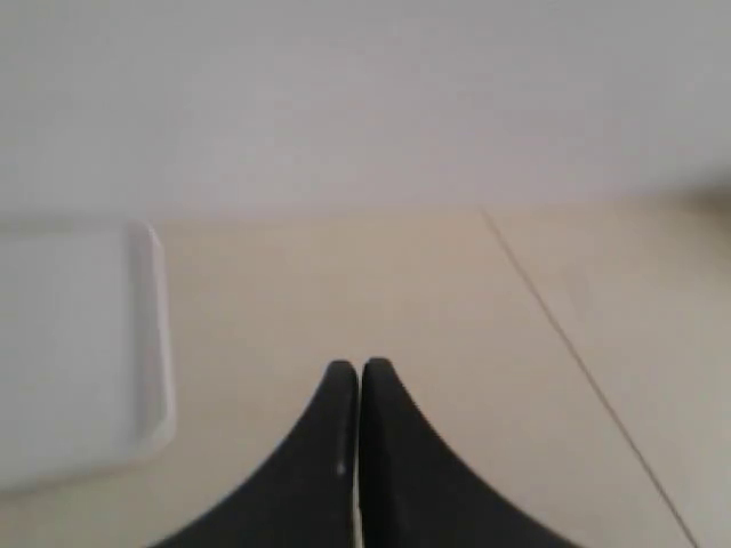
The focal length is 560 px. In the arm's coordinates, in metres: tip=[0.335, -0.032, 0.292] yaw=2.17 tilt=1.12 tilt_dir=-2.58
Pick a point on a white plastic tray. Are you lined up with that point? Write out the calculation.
White plastic tray: at (87, 402)
Where the gripper would land, going straight down: below the picture
Offset right in the picture ≈ -0.167 m
Offset up in the picture ≈ 0.144 m
Picture right, in the arm's axes = (cos(yaw), sin(yaw)) = (cos(2.17), sin(2.17)) = (-0.564, 0.826)
Picture up, in the arm's axes = (-sin(yaw), cos(yaw)) = (-0.826, -0.564)
Move = offset right · picture right + offset up · picture up = -0.167 · (-0.564, 0.826) + 0.144 · (-0.826, -0.564) = (-0.025, -0.219) m
Goal = tip + move = (0.335, -0.032) + (-0.025, -0.219) = (0.310, -0.251) m
Length of the move = √((-0.025)² + (-0.219)²) = 0.220 m
Lined up (within 0.02 m)? 0.220 ≥ 0.02, so no
